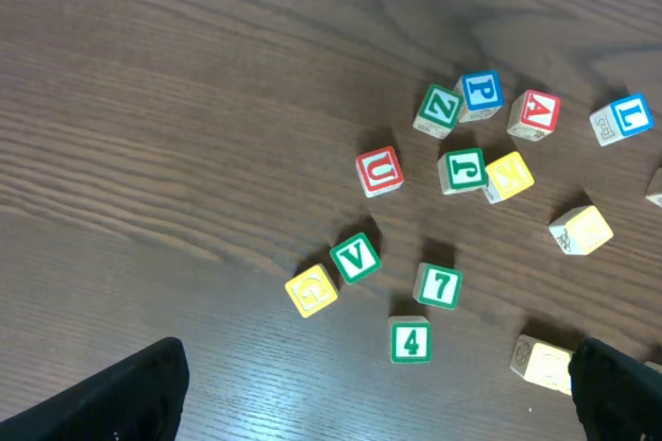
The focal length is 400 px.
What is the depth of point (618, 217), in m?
0.35
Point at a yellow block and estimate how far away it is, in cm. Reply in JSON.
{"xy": [311, 288], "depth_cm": 30.0}
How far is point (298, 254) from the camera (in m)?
0.33
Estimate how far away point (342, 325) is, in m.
0.33
